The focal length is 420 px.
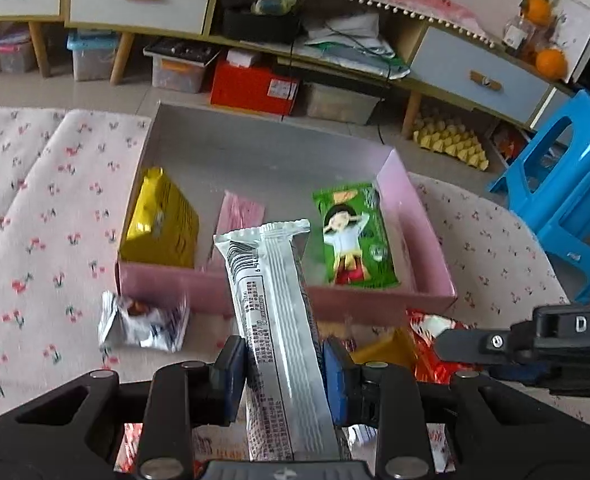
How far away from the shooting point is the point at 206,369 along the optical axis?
0.340 ft

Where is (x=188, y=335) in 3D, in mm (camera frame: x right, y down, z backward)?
(-70, 62, -262)

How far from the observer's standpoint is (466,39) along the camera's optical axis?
946 mm

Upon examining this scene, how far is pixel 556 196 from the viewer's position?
84.7 cm

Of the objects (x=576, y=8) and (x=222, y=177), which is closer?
(x=222, y=177)

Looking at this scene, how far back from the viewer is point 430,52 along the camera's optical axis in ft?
3.22

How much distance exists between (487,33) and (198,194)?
1.05 m

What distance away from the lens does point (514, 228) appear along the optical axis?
1.582ft

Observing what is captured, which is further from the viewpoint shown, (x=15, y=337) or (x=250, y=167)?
(x=250, y=167)

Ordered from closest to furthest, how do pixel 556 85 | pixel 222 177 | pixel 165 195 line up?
pixel 165 195, pixel 222 177, pixel 556 85

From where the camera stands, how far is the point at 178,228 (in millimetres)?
273

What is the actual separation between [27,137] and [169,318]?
0.26 meters

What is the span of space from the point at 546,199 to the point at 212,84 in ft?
3.04

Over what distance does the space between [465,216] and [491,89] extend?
2.668ft

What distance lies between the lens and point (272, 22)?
0.90 metres

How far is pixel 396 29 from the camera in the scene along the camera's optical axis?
1043mm

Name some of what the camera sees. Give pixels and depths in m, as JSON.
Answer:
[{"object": "blue stool", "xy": [583, 189], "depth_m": 0.804}, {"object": "yellow packet", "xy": [162, 220], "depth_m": 0.259}, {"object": "green packet", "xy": [357, 234], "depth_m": 0.309}, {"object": "crumpled silver wrapper", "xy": [145, 321], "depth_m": 0.241}, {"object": "pink box", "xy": [185, 283], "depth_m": 0.250}, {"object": "long silver snack bar", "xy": [273, 312], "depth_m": 0.149}]

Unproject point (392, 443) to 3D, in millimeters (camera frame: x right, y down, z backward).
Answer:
(18, 36, -66)
